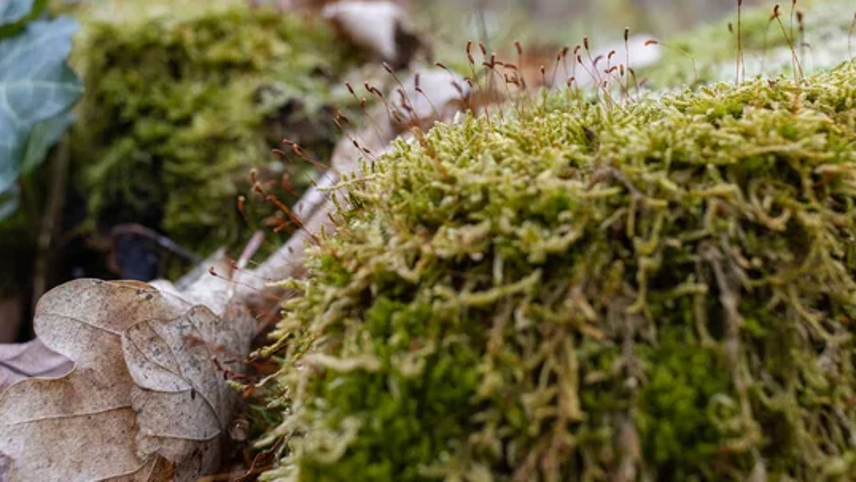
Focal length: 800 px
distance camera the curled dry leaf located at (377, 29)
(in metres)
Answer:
0.351 m
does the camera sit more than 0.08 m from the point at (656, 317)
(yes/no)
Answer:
yes
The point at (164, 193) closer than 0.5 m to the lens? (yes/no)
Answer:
yes
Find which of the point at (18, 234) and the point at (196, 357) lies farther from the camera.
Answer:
the point at (18, 234)
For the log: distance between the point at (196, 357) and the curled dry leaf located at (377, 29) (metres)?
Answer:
0.171 m
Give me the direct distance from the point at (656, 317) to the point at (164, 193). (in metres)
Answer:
0.229 m
